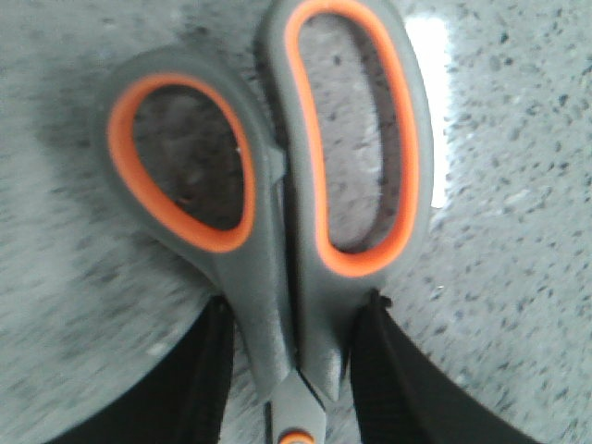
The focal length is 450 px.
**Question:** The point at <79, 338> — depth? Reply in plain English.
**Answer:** Estimated at 0.135 m.

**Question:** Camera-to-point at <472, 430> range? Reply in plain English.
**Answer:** Close to 0.065 m.

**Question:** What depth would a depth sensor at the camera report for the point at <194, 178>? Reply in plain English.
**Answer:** Roughly 0.124 m from the viewpoint.

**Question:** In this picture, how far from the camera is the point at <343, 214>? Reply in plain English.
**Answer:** Around 0.125 m.

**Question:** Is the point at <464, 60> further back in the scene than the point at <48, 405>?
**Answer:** no

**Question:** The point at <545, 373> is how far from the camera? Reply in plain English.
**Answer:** Around 0.134 m.

